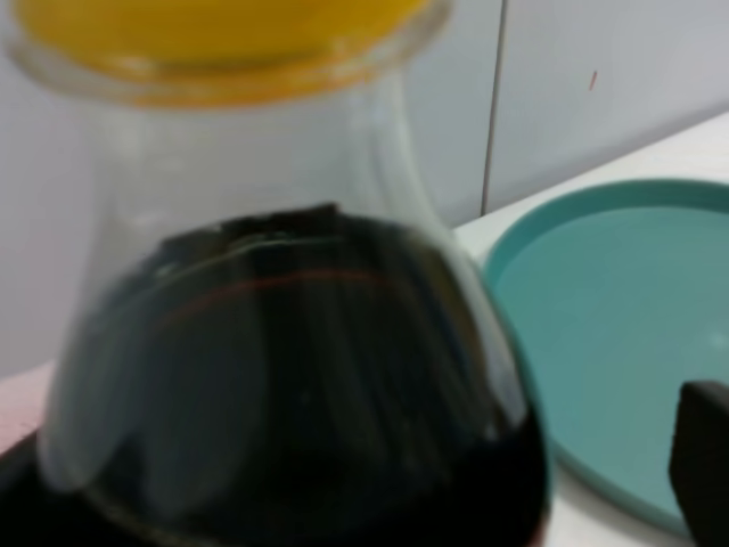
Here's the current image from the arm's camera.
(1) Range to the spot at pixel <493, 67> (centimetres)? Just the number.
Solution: 37.1
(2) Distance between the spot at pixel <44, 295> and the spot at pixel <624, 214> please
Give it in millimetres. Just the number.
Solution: 305
